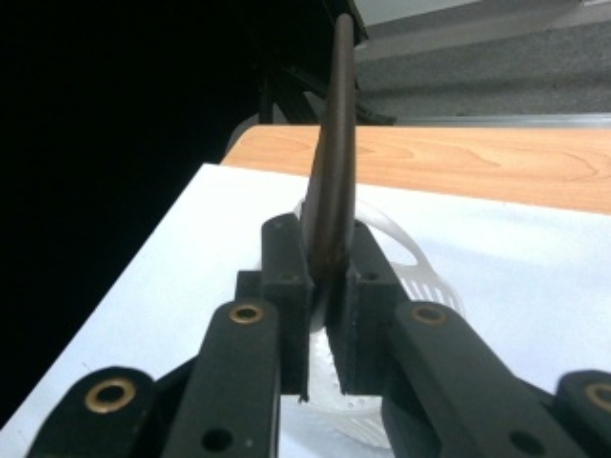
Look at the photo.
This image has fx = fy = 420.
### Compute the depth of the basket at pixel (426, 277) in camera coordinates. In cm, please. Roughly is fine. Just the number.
22

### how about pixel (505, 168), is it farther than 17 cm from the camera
Yes.

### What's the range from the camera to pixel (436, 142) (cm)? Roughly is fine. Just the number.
43

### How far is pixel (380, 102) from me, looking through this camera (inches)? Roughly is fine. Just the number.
59

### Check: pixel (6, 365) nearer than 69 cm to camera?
No.

